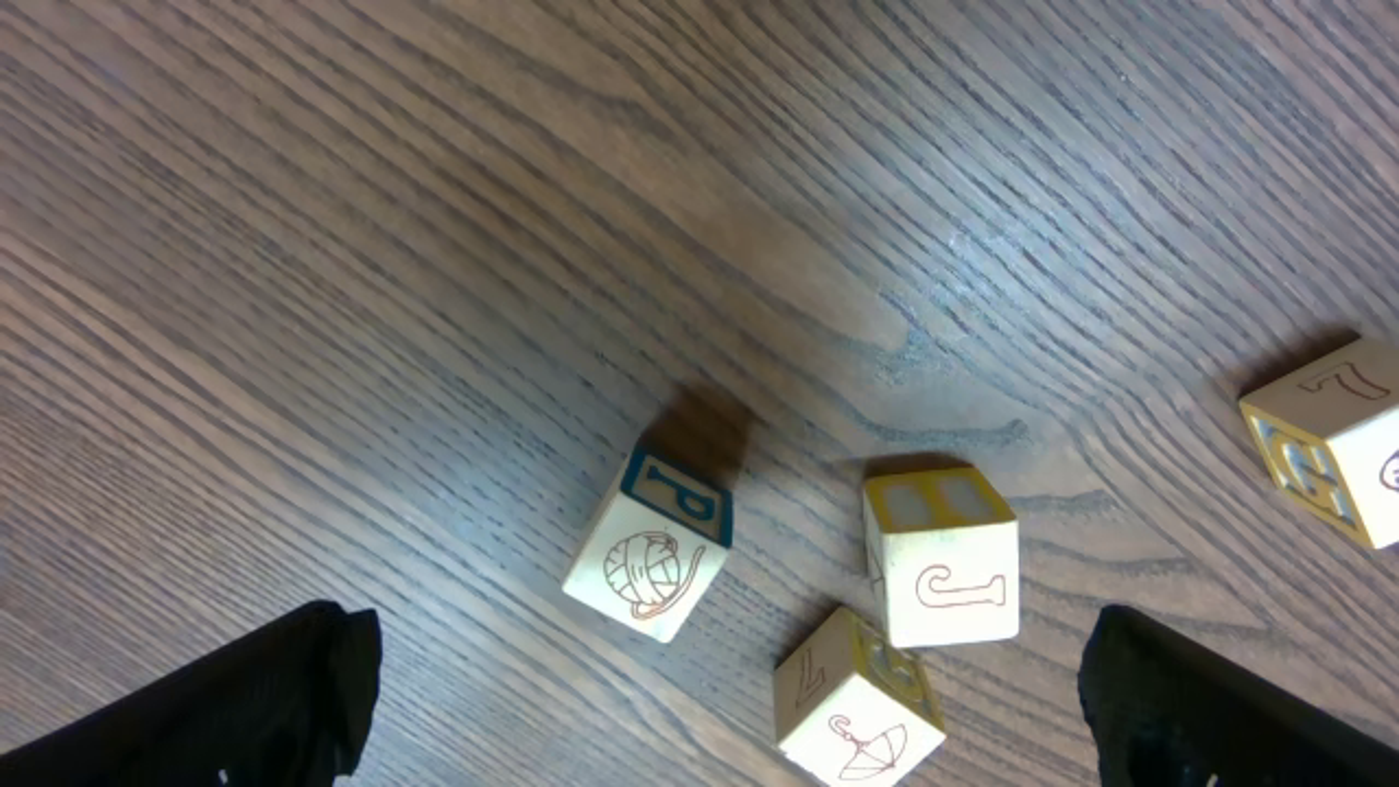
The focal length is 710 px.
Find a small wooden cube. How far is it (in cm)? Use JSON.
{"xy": [941, 521], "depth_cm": 16.0}
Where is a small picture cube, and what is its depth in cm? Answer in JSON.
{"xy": [659, 543], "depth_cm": 16.1}
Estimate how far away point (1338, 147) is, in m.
0.155
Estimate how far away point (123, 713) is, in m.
0.065
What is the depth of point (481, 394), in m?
0.185
